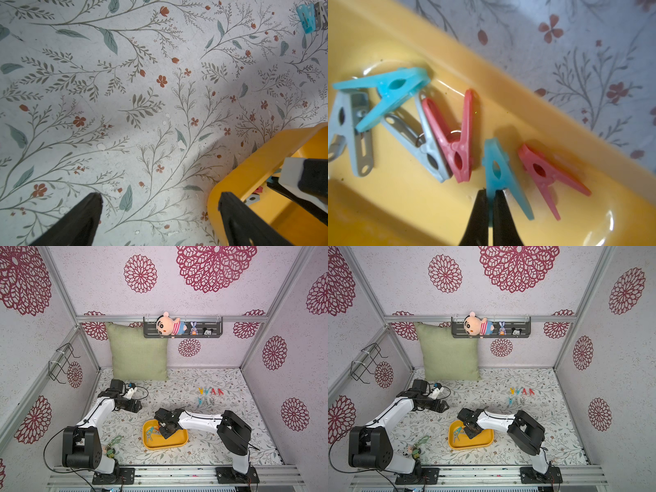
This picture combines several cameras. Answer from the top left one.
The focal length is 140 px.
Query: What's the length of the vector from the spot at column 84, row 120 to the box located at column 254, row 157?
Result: about 0.273 m
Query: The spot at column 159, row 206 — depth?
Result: about 0.209 m
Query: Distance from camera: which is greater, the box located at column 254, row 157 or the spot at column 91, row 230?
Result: the box located at column 254, row 157
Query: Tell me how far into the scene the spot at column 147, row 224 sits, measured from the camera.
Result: about 0.203 m
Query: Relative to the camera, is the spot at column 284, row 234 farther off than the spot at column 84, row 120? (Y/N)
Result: Y
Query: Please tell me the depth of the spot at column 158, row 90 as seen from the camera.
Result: about 0.217 m
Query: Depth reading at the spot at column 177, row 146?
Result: about 0.219 m
